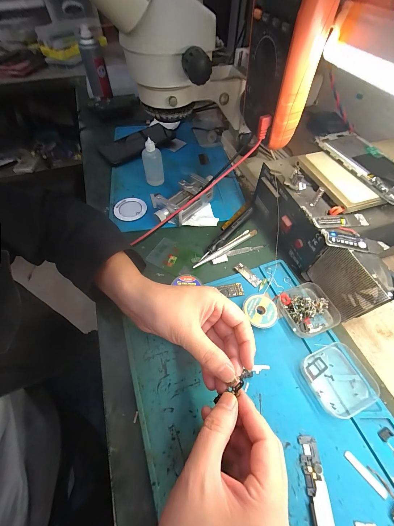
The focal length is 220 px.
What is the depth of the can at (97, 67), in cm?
56.3
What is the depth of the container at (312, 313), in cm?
28.4
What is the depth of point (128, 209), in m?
0.393
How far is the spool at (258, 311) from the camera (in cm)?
28.6
